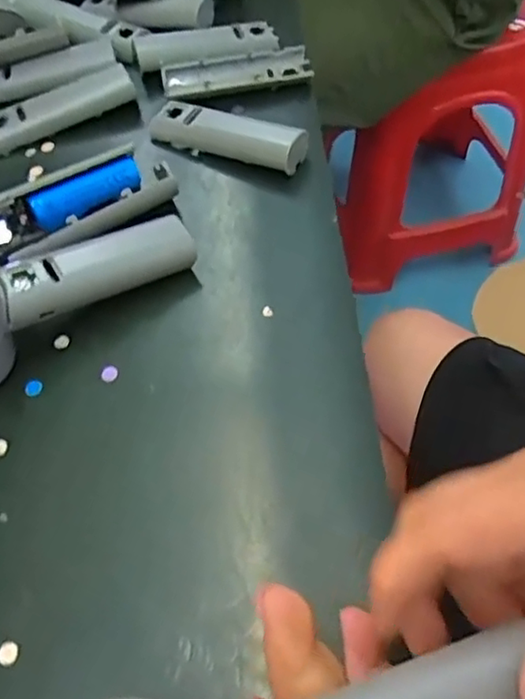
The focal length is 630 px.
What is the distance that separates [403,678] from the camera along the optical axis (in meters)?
0.177

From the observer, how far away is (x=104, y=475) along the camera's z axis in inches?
12.03

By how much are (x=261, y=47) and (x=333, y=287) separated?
0.209 meters

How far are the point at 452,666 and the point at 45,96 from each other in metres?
0.427

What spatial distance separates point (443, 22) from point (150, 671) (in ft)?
2.846

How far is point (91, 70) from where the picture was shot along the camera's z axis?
0.457 meters

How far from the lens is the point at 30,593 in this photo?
0.906 feet

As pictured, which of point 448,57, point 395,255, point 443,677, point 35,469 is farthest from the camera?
point 395,255

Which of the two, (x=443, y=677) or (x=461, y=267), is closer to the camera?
(x=443, y=677)

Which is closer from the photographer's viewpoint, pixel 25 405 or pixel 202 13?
pixel 25 405

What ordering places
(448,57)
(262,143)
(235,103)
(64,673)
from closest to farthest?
1. (64,673)
2. (262,143)
3. (235,103)
4. (448,57)

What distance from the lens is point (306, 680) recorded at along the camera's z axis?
0.178 m

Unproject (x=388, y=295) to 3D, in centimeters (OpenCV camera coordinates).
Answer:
(28.3, -11.9, 140.8)

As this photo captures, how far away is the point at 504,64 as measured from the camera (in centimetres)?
100.2

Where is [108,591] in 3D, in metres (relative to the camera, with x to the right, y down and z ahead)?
(-0.068, 0.107, 0.281)

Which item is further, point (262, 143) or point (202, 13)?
point (202, 13)

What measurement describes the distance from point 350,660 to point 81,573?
128 mm

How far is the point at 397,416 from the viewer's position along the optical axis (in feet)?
2.212

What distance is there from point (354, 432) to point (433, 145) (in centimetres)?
142.8

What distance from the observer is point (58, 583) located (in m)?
0.280

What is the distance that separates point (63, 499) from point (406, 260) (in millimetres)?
1169

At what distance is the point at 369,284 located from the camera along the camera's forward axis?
1414 mm

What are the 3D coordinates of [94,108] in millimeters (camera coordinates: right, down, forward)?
(-114, -163, 435)
